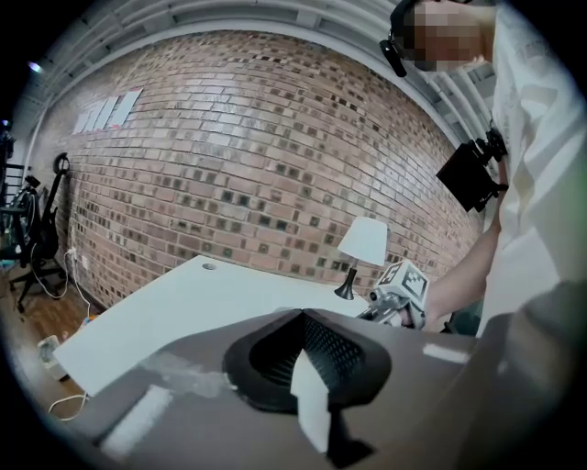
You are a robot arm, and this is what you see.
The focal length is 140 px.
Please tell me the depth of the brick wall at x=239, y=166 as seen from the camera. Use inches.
about 21.5 in
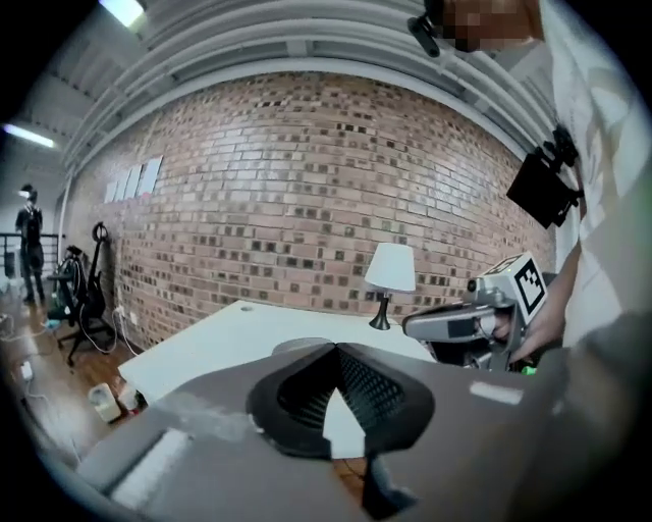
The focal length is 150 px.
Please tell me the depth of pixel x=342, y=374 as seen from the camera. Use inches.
about 3.8 in
